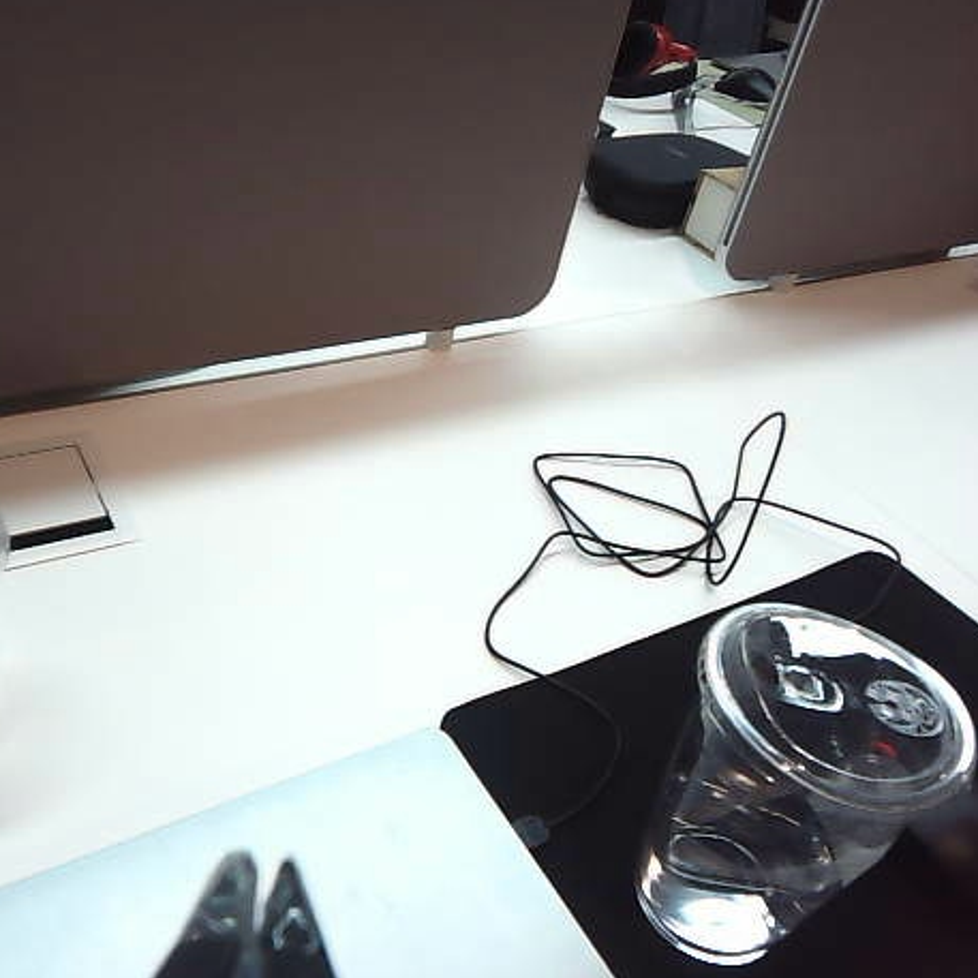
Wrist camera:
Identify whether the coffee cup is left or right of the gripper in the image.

right

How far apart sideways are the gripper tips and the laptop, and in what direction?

9 mm right

